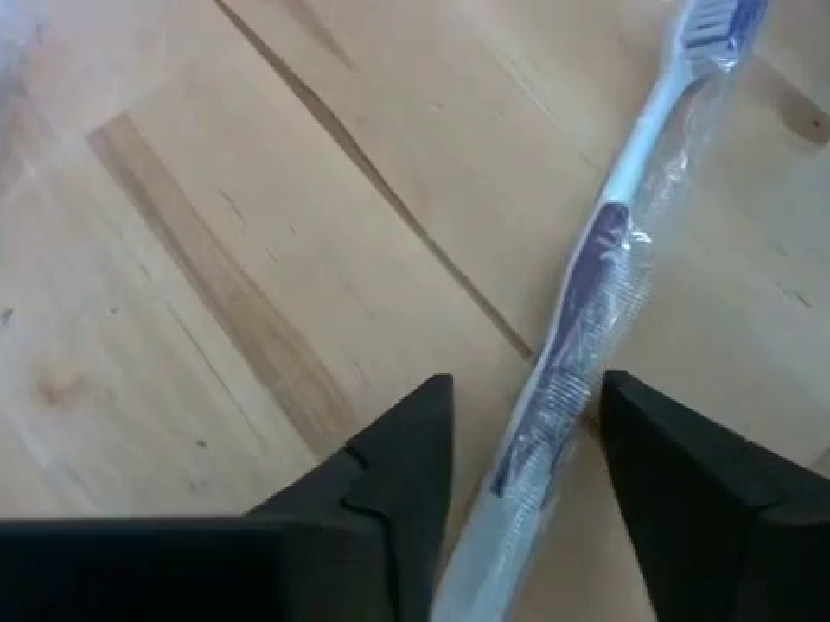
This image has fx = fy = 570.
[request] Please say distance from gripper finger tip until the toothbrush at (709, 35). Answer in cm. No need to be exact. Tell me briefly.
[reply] Roughly 8 cm.
